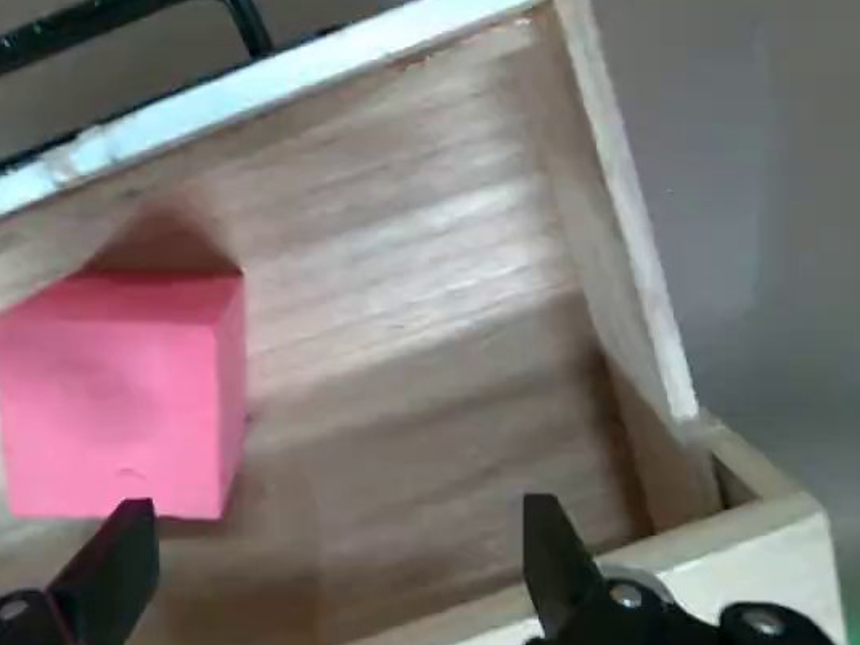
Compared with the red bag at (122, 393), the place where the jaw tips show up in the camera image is lower.
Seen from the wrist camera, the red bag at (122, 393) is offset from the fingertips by 60 mm to the left.
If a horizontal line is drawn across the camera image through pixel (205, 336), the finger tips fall below it.
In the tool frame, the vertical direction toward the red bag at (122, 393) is up.
